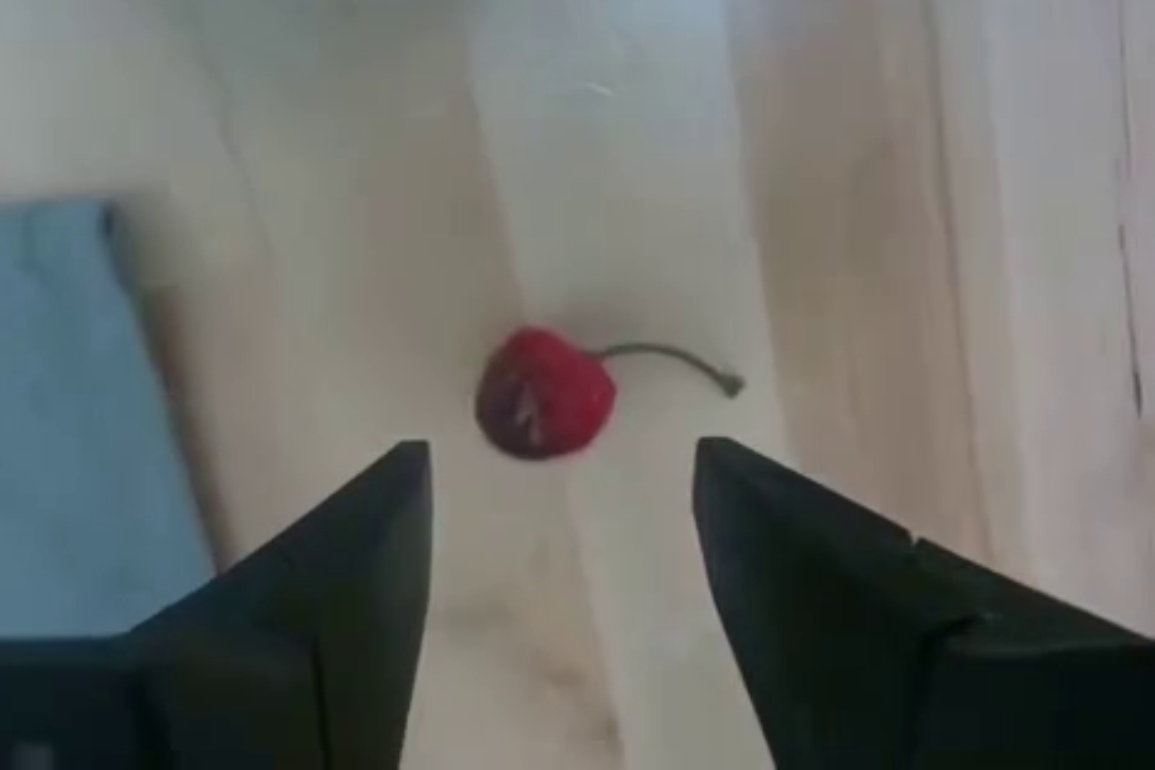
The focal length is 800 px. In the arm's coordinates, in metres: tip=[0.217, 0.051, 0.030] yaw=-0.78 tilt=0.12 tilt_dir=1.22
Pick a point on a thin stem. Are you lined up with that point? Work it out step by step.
Thin stem: at (630, 349)
Going straight down, the gripper lands at: (558, 375)
Offset right in the picture ~ 0.013 m
Offset up in the picture ~ 0.003 m
Picture right, in the arm's axes = (cos(yaw), sin(yaw)) = (cos(-0.78), sin(-0.78)) = (0.711, -0.703)
Picture up, in the arm's axes = (-sin(yaw), cos(yaw)) = (0.703, 0.711)
Move = offset right * picture right + offset up * picture up = 0.013 * (0.711, -0.703) + 0.003 * (0.703, 0.711) = (0.011, -0.007) m
New position = tip + move = (0.217, 0.051) + (0.011, -0.007) = (0.228, 0.044) m
Length of the move = sqrt(0.011**2 + (-0.007)**2) = 0.013 m
Lined up (within 0.02 m)? 0.013 < 0.02, so yes
